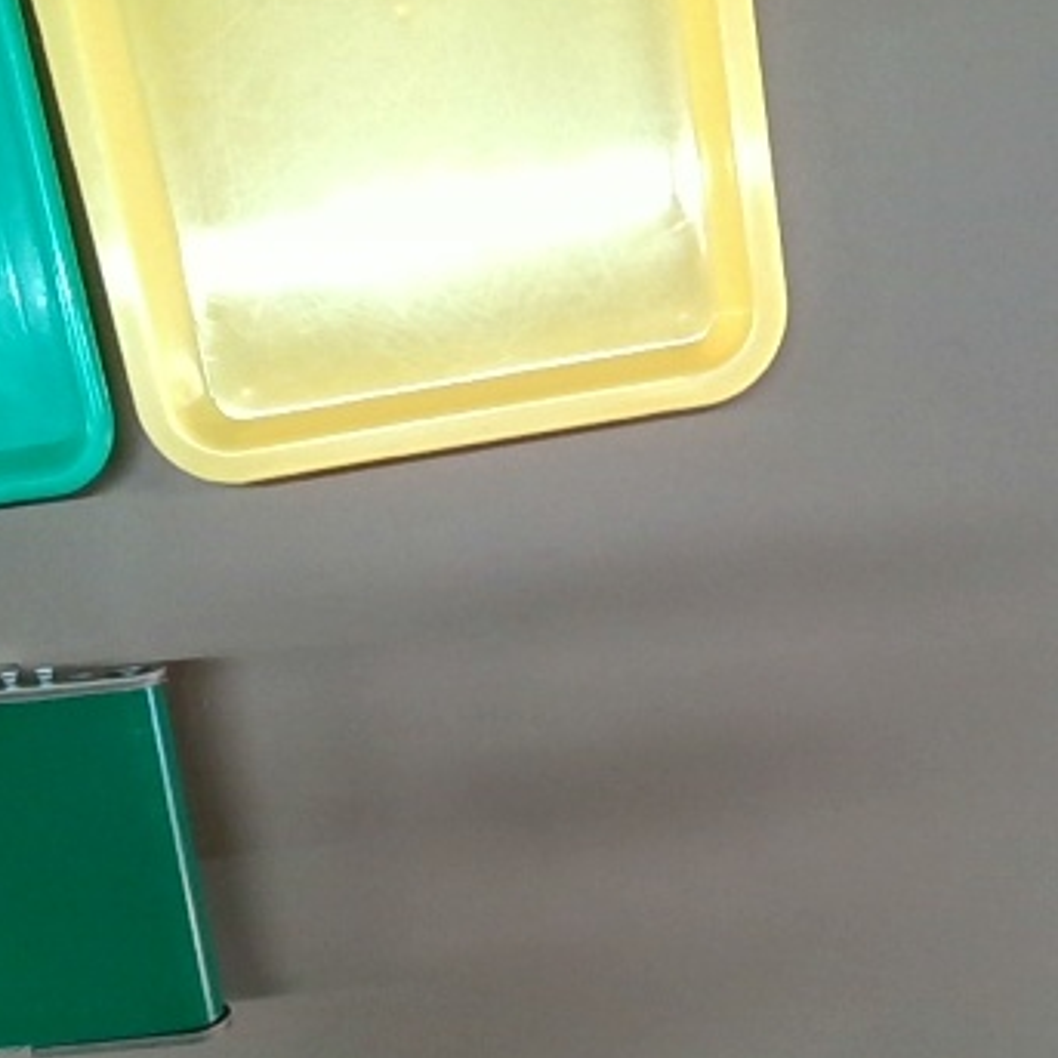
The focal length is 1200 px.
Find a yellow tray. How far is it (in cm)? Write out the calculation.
Pixel: (424, 198)
Edges: (91, 221), (765, 142)
Size in pixels = √((765 − 91)² + (221 − 142)²) = 679 px
Actual size ≈ 26.3 cm
Depth = focal length × actual size / size in pixels = 1200 × 26.3 / 679 = 46.5 cm
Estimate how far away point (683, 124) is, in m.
0.48
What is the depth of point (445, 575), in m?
0.53
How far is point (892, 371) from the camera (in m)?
0.51
